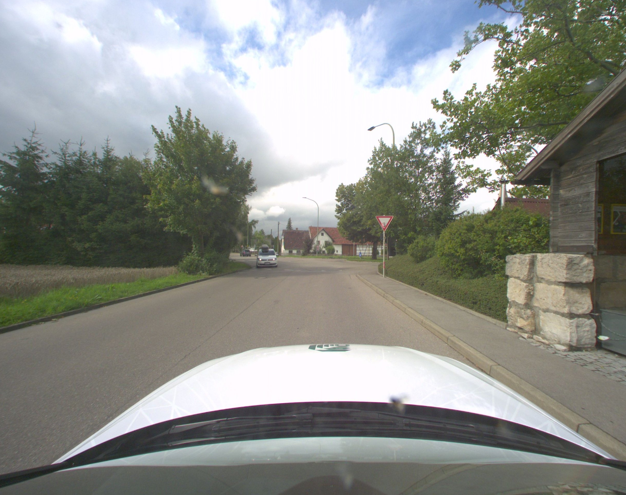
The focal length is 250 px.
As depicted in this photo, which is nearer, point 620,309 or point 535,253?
point 620,309

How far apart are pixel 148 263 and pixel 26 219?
790 cm

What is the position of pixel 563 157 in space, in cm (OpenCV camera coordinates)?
(388, -138, 369)

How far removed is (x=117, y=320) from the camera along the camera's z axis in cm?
585

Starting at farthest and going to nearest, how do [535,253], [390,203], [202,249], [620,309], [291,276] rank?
[202,249]
[291,276]
[390,203]
[535,253]
[620,309]

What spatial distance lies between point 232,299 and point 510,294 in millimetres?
6957

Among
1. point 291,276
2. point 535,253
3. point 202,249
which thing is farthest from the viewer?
point 202,249

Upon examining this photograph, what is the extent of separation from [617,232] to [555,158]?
60.8 inches

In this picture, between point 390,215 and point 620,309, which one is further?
point 390,215

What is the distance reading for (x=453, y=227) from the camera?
6072 millimetres

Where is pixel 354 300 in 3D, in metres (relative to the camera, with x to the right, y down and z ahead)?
(1.25, 1.56, 7.40)

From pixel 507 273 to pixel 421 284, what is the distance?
3967mm

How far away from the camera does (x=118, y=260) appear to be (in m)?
18.2

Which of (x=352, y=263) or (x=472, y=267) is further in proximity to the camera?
(x=352, y=263)

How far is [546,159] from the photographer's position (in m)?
3.72

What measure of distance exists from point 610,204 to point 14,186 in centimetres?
2794

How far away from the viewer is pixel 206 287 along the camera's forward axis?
10.5m

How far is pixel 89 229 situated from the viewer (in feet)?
56.3

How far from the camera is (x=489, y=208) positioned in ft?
19.9

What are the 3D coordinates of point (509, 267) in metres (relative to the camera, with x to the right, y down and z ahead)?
(3.36, 0.34, 4.10)

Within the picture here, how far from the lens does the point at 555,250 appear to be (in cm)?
376

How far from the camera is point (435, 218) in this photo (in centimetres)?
1151

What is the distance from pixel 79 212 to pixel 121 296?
1482 cm
